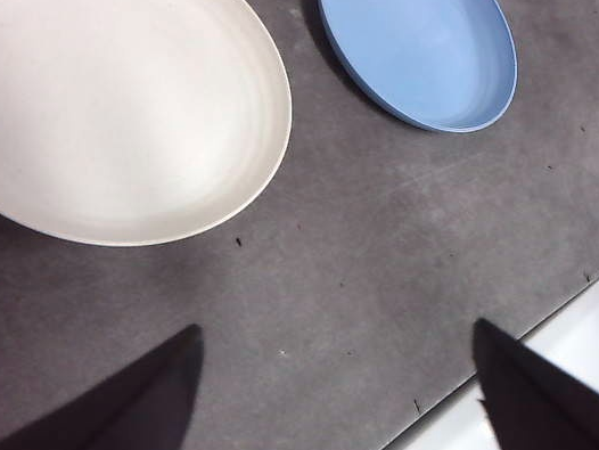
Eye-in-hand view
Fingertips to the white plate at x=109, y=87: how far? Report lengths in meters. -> 0.255 m
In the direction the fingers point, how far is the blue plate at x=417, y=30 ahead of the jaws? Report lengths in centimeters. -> 38.0 cm
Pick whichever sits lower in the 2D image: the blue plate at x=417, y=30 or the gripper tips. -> the gripper tips
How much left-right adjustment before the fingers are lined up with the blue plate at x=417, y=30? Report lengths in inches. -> right: 2.6 in
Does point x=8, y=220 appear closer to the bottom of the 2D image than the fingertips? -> no
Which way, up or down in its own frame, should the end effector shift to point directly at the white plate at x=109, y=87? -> up
